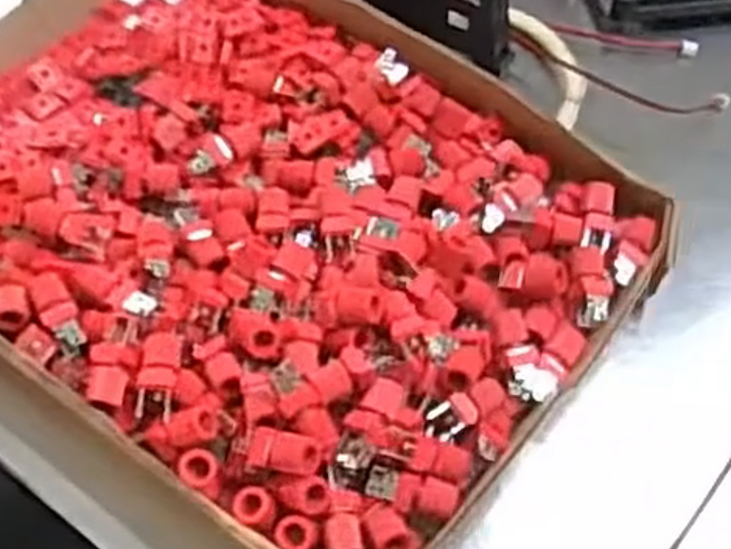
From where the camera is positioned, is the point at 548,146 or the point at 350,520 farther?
the point at 548,146

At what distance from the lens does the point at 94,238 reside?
457 millimetres

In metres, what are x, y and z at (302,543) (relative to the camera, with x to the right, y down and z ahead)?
(-0.022, 0.098, 0.376)

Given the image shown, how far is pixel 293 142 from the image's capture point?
0.48 m

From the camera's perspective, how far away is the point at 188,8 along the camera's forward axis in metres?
0.54

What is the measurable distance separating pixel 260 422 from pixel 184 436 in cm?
3.0

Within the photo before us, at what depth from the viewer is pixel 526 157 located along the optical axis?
47.2 cm

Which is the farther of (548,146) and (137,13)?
(137,13)

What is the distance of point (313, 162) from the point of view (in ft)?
1.55

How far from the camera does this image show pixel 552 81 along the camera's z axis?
0.52 m

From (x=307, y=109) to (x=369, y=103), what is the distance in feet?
0.10

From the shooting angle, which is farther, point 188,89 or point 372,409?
point 188,89

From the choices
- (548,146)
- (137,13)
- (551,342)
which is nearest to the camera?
(551,342)

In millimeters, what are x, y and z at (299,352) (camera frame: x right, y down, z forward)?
(-25, 31, 410)

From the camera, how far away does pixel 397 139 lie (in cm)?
47.7

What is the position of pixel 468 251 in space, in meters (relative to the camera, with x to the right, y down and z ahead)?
(0.044, -0.010, 0.437)

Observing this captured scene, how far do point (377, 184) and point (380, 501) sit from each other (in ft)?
0.49

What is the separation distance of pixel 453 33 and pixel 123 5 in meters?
0.17

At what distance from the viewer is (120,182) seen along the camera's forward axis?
0.48 metres

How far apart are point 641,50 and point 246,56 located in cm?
21.1

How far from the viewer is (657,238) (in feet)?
1.46

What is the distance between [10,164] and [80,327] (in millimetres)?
103

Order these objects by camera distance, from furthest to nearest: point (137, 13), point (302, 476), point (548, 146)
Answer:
point (137, 13)
point (548, 146)
point (302, 476)
